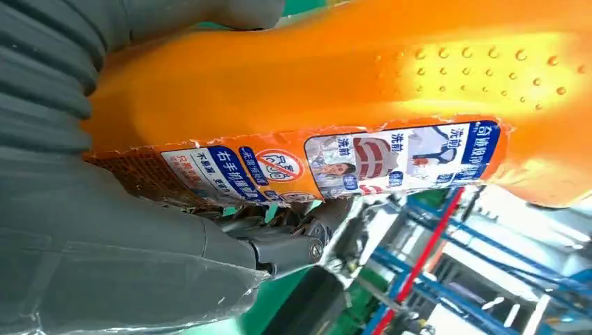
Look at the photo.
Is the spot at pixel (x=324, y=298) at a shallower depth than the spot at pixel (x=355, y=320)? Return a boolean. true
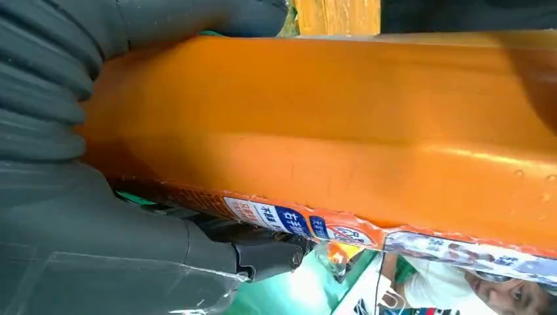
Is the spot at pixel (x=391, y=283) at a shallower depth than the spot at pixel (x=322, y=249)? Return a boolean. false
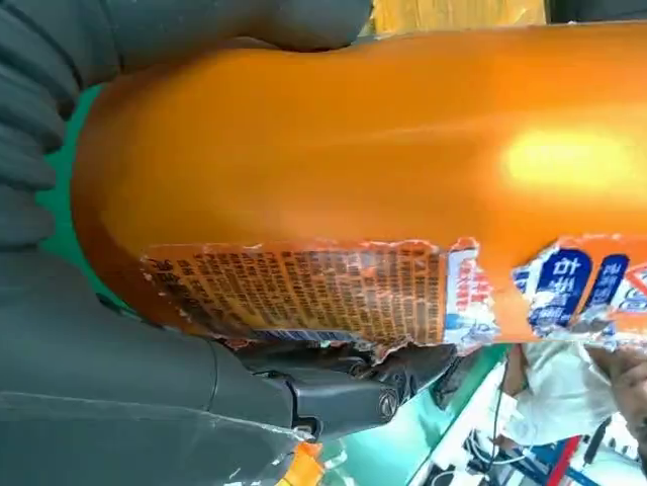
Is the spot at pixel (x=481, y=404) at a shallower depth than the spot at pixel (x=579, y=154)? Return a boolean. false
